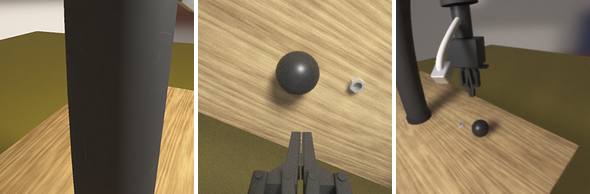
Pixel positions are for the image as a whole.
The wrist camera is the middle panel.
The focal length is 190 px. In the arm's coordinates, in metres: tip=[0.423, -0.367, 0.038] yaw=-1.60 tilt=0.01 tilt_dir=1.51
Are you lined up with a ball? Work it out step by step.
Ball: pixel (297, 73)
Going straight down, the gripper lands at: (303, 75)
Gap right in the image ≈ -0.007 m
Gap up in the image ≈ 0.003 m
Image right, in the arm's axes = (cos(yaw), sin(yaw)) = (cos(-1.60), sin(-1.60)) = (-0.029, -1.000)
Image up, in the arm's axes = (-sin(yaw), cos(yaw)) = (1.000, -0.029)
Move = gap right * image right + gap up * image up = -0.007 * (-0.029, -1.000) + 0.003 * (1.000, -0.029) = (0.003, 0.007) m
New position = tip + move = (0.423, -0.367) + (0.003, 0.007) = (0.426, -0.360) m
Length of the move = sqrt(0.003^2 + 0.007^2) = 0.008 m
Lined up (within 0.02 m)? 0.008 < 0.02, so yes
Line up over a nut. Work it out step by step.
Nut: pixel (358, 87)
Going straight down, the gripper lands at: (303, 75)
Gap right in the image ≈ 0.082 m
Gap up in the image ≈ -0.043 m
Image right, in the arm's axes = (cos(yaw), sin(yaw)) = (cos(-1.60), sin(-1.60)) = (-0.029, -1.000)
Image up, in the arm's axes = (-sin(yaw), cos(yaw)) = (1.000, -0.029)
Move = gap right * image right + gap up * image up = 0.082 * (-0.029, -1.000) + (-0.043) * (1.000, -0.029) = (-0.045, -0.081) m
New position = tip + move = (0.423, -0.367) + (-0.045, -0.081) = (0.378, -0.448) m
Length of the move = sqrt((-0.045)^2 + (-0.081)^2) = 0.093 m
Already lined up (within 0.02 m)? 0.093 >= 0.02, so no
